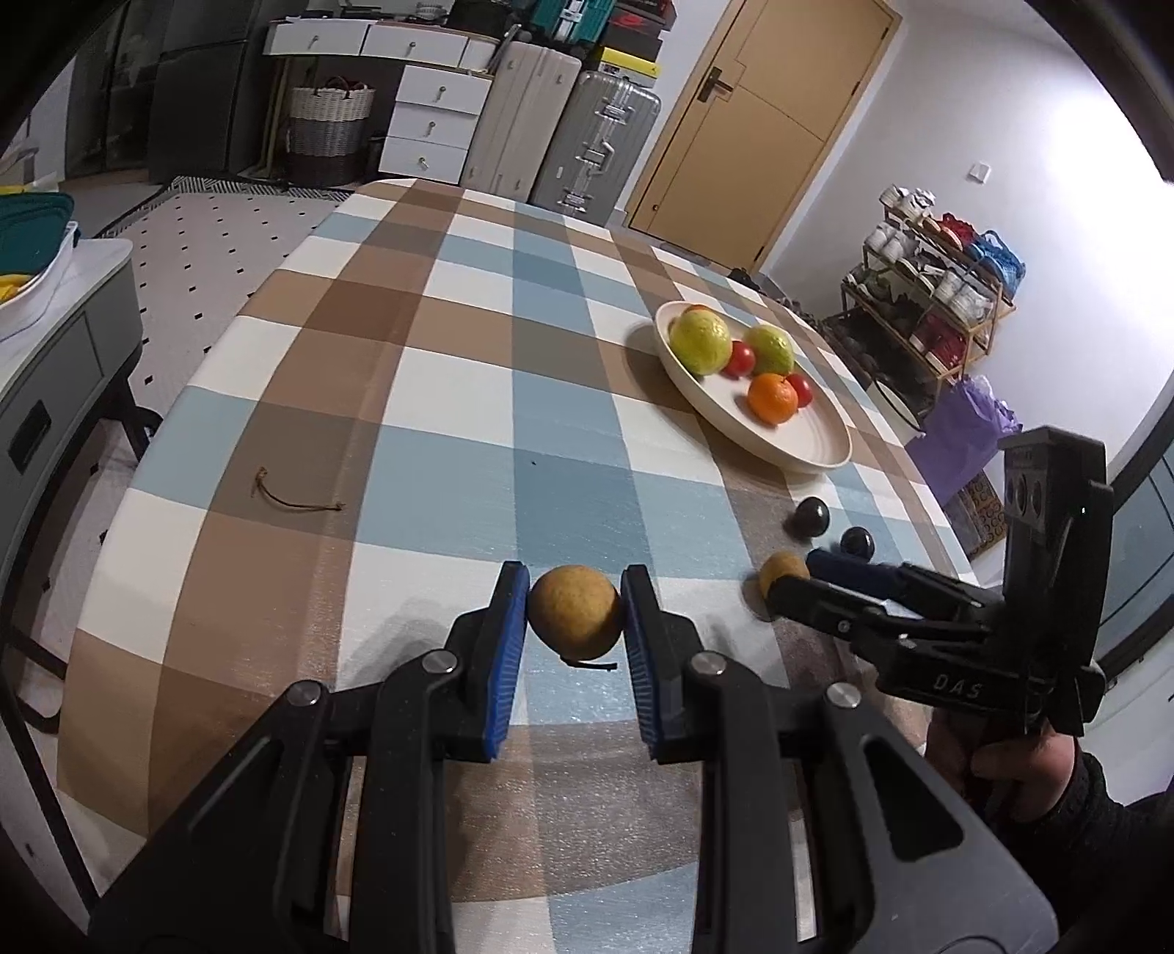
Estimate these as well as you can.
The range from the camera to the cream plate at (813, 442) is 0.35 metres.
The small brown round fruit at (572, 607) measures 0.03 metres across.
